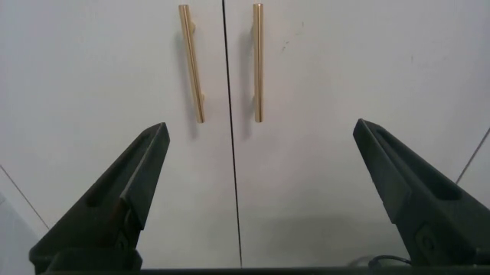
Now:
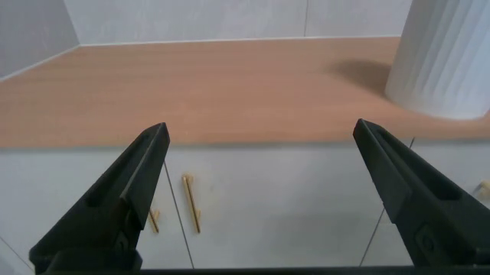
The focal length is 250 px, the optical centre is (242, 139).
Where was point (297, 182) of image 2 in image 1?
[413, 27]
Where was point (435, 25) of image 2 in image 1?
out of view
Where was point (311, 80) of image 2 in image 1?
out of view
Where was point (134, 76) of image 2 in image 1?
out of view
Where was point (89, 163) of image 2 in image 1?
out of view
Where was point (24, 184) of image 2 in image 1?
[21, 20]
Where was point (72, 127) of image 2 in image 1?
out of view
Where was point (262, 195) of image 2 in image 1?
[361, 50]
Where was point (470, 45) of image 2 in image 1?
out of view
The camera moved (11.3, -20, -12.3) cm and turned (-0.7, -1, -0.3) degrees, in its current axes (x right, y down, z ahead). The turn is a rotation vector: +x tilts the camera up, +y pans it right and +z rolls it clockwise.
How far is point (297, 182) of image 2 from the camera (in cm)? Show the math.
Match in image 1: (413, 27)
Lens distortion: small
Corrected for the turn = (413, 27) rotated by (0.7, 1, 0.3) degrees = (421, 23)
Shift in y = 23 - 182 = -159 px
Pixels from centre = 23 - 139 = -116 px
Depth = (focal length * move down - pixels from centre * move ahead) / shift = (250 * (-20) - (-116) * (-12.3)) / (-159) = (-5000 - 1426.8) / (-159) = -6426.8 / (-159) = 40.4 cm
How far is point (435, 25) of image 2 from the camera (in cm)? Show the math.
Match in image 1: out of view, so can't triangulate
Depth: about 31.7 cm
